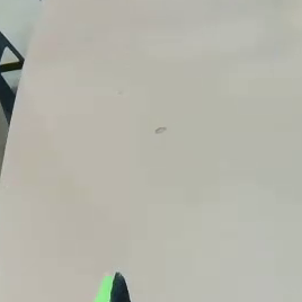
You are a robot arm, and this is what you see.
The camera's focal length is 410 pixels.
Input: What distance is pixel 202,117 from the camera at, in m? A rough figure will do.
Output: Its depth is about 0.57 meters.
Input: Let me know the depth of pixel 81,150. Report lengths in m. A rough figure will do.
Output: 0.58 meters, roughly.
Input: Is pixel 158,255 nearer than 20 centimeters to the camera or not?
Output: No
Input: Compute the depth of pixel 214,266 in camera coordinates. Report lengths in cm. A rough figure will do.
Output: 46 centimeters from the camera.
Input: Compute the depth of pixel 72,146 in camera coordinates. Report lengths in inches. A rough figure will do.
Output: 23 inches.
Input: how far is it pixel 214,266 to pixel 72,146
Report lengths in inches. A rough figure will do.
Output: It's about 10 inches.
